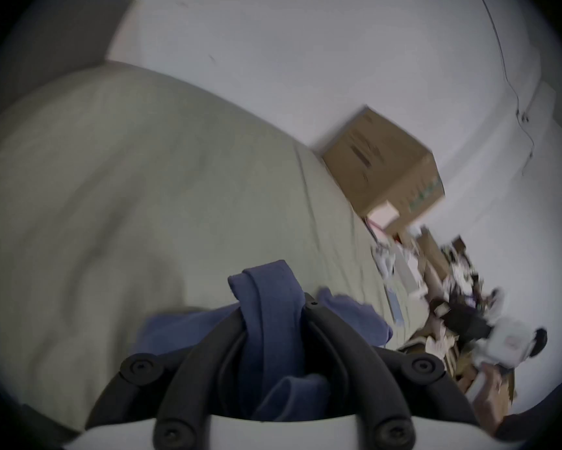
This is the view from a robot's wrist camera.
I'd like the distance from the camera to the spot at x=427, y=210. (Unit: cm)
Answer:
98.5 centimetres.
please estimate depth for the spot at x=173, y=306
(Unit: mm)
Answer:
176 millimetres.
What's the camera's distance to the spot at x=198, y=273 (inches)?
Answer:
8.8 inches.
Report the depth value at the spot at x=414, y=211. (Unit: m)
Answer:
0.957 metres.
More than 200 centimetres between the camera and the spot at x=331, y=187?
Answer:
No.
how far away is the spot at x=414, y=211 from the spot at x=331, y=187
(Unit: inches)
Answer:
23.6 inches.
